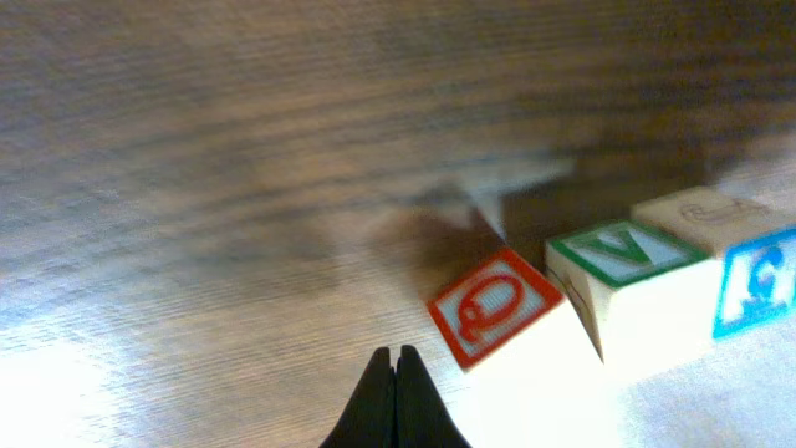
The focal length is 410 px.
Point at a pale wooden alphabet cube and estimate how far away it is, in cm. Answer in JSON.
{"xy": [628, 273], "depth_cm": 10.2}
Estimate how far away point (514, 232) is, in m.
0.118
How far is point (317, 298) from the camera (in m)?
0.109
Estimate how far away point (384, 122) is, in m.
0.097
